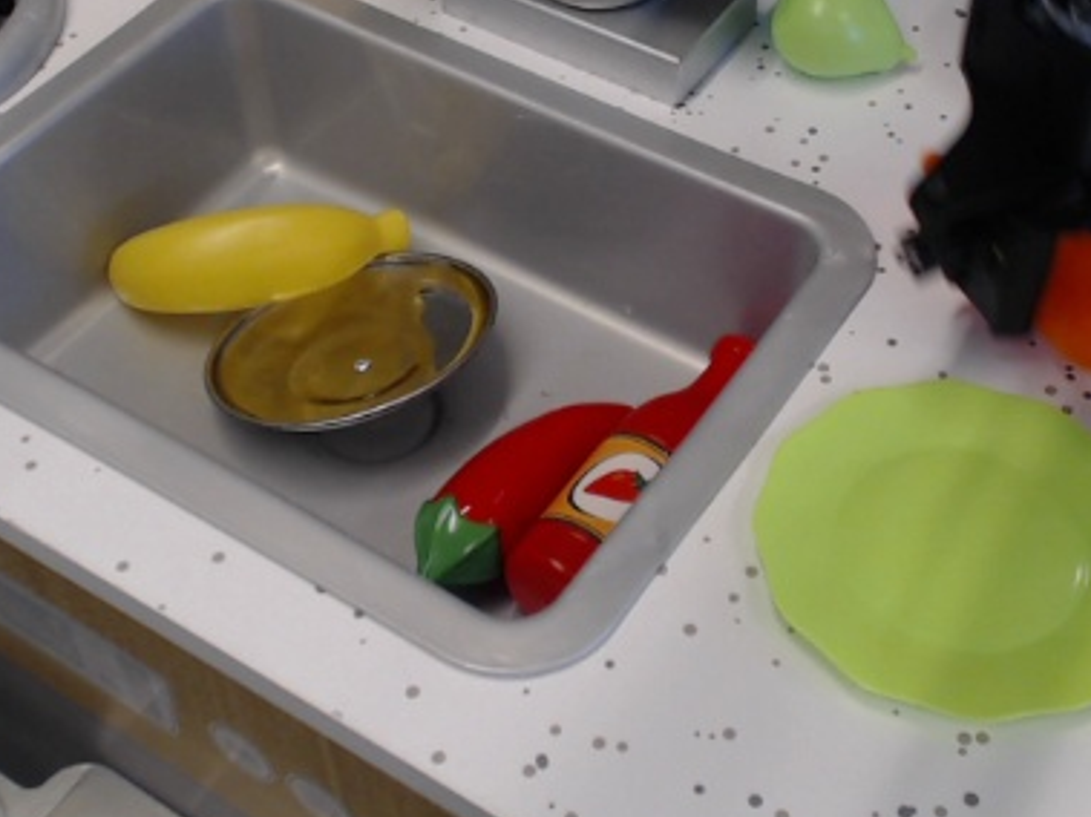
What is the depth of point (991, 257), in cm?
43.0
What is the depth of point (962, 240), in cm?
42.3
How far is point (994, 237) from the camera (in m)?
0.424
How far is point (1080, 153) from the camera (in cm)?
41.0
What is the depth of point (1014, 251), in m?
0.420
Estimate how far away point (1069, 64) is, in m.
0.397
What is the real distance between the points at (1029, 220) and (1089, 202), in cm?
6.5
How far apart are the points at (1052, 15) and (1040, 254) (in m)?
0.068
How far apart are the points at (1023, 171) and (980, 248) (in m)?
0.026
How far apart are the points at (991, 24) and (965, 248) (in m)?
0.054
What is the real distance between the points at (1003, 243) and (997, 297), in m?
0.022
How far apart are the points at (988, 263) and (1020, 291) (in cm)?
1.3
